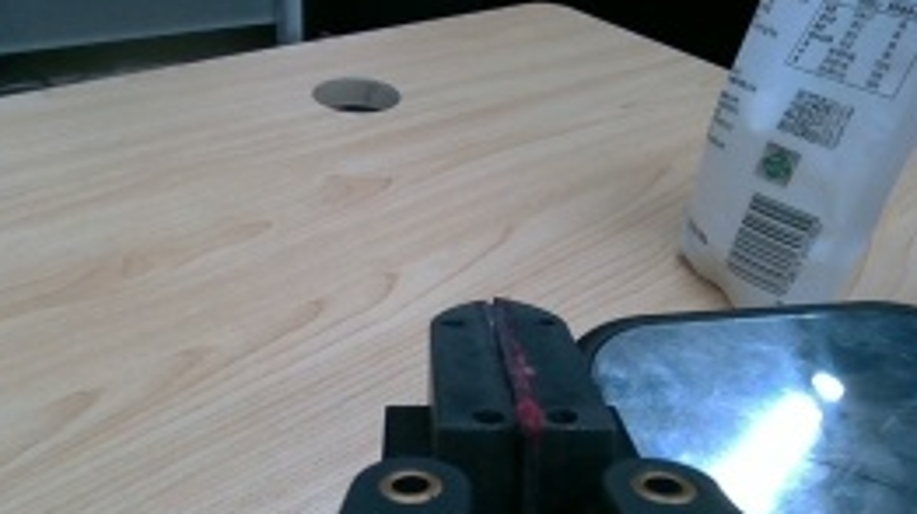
<question>Quick check: width of the barcode @ (775, 236) (cm)? Reply in plain English.</question>
<answer>I'd put it at 2.4 cm.</answer>
<question>Compute the depth of the barcode @ (775, 236) in camera coordinates. Give it in cm. Reply in plain English.</question>
<answer>The barcode @ (775, 236) sits about 27.1 cm away.</answer>
